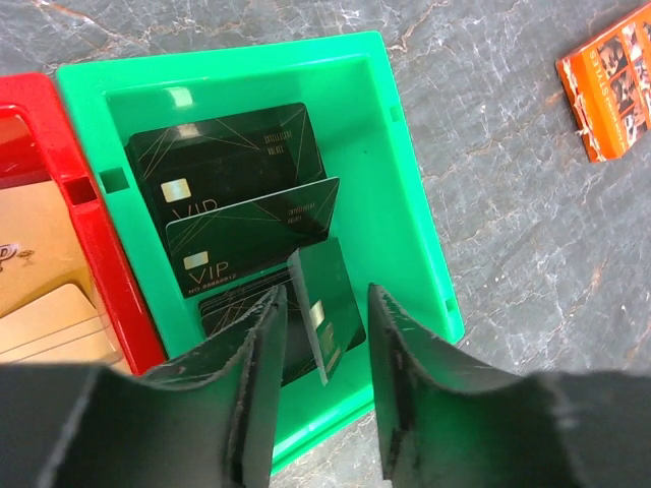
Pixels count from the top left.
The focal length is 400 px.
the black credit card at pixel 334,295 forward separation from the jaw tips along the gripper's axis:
3.9 cm
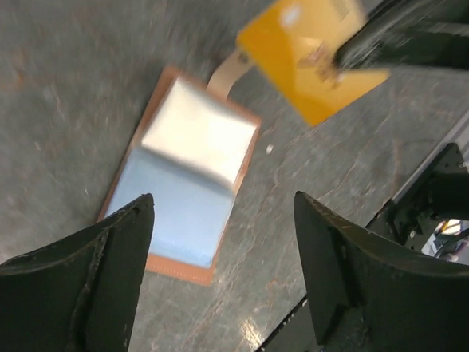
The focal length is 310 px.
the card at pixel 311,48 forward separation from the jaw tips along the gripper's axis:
6.6 cm
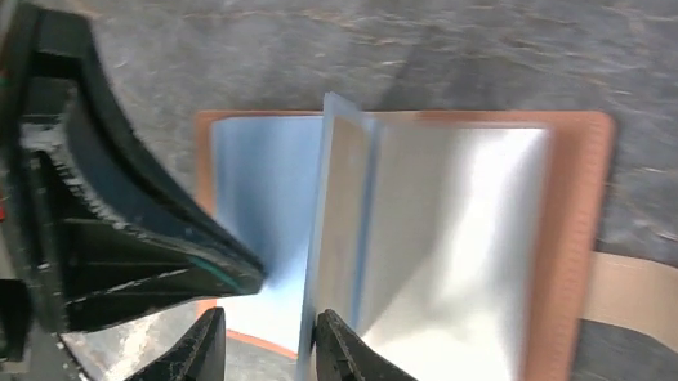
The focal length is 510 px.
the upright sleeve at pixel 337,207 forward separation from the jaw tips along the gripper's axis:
3.7 cm
